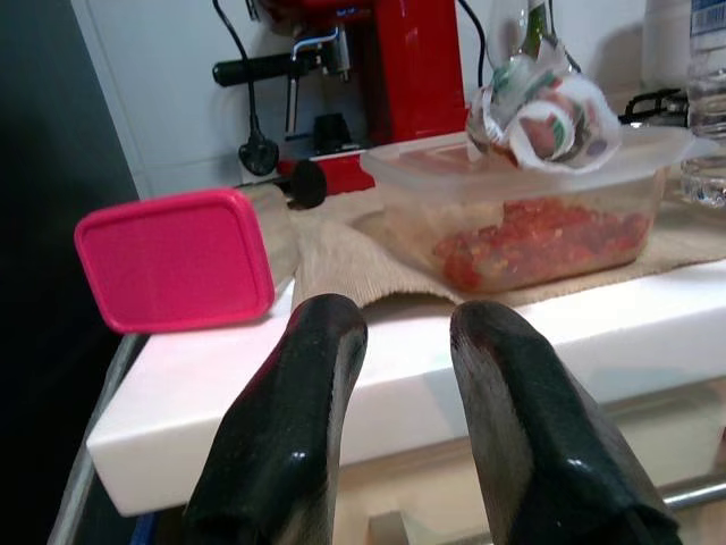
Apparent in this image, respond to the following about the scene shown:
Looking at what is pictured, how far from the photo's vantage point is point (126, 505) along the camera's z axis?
0.165 meters

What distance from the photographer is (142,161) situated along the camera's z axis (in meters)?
0.671

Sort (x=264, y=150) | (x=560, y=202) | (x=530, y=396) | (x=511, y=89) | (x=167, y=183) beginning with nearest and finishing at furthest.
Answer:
(x=530, y=396)
(x=511, y=89)
(x=560, y=202)
(x=264, y=150)
(x=167, y=183)

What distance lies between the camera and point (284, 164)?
1.778 feet

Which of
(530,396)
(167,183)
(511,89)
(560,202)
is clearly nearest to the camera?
(530,396)

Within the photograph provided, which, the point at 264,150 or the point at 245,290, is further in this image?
the point at 264,150

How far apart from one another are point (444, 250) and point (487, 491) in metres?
0.138

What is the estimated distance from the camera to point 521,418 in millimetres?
62

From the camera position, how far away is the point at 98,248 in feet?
0.709

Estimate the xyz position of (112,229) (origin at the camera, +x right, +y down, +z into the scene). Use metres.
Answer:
(-0.118, -0.021, 0.212)

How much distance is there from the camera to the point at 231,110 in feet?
2.173

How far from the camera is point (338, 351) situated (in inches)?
2.97

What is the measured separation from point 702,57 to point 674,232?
108 millimetres

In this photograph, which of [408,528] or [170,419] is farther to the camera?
[408,528]

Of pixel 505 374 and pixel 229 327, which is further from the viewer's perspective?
pixel 229 327

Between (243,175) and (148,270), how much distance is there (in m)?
0.378

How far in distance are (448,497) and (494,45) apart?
60.1 centimetres

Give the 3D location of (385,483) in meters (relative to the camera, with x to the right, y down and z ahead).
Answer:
(0.008, 0.090, 0.199)

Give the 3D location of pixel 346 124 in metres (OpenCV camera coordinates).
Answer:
(-0.029, -0.216, 0.658)

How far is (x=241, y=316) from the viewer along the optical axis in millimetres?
217

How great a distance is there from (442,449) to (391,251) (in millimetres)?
101

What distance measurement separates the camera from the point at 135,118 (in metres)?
0.649
